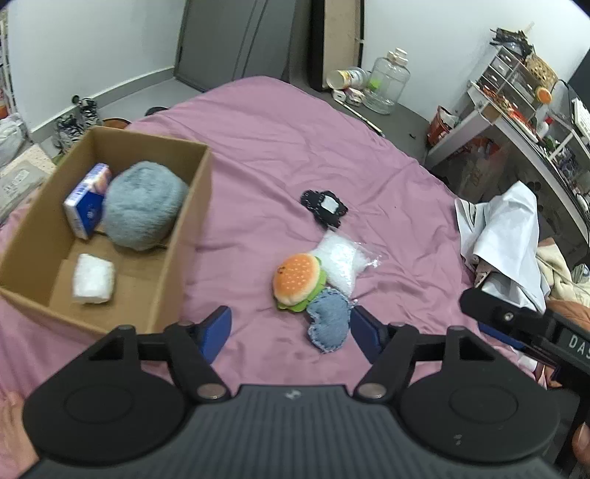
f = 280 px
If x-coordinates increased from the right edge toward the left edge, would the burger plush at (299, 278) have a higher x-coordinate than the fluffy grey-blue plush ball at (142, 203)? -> no
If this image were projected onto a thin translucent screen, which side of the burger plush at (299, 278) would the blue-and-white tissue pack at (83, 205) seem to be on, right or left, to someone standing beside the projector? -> left
